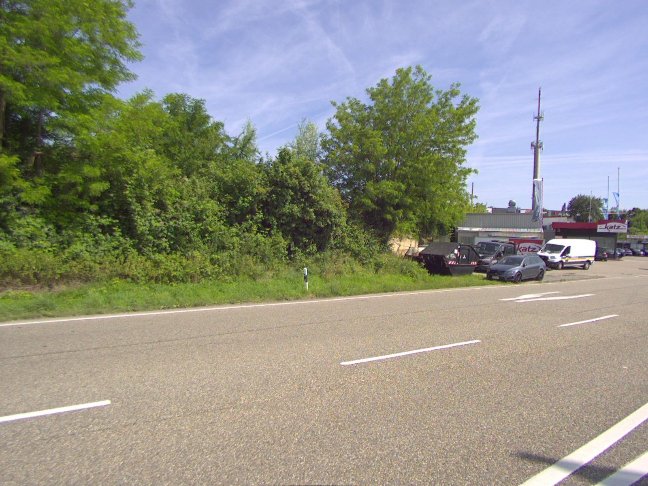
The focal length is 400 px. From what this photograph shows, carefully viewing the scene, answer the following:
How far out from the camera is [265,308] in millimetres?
10410

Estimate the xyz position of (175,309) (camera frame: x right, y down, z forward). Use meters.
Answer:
(-3.86, 1.65, 10.26)

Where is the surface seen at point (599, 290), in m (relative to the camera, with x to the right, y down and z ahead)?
(11.41, 1.88, 16.72)

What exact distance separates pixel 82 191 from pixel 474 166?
67.0ft

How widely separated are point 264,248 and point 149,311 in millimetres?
7347

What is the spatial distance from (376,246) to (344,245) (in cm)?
254

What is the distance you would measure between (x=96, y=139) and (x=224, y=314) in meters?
8.25

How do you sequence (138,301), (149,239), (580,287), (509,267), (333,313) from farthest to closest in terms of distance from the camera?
(509,267) → (580,287) → (149,239) → (138,301) → (333,313)

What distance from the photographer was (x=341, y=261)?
1886cm

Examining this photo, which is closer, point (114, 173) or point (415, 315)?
point (415, 315)

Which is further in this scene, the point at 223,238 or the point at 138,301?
the point at 223,238

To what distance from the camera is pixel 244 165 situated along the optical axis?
1644cm

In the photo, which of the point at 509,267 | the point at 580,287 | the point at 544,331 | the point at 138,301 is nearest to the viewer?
the point at 544,331

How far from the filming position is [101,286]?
40.6ft

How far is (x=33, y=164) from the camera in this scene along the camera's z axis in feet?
47.1

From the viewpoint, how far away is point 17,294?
11.0 m

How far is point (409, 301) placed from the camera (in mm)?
12538

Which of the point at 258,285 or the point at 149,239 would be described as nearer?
the point at 258,285

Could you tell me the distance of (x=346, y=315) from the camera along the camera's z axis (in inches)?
380

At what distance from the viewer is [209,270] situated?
1493 cm

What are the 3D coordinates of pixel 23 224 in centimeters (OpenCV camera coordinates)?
(-976, -59, 1278)

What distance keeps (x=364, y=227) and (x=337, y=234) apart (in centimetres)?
198

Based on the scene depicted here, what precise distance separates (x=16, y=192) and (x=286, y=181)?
976 cm
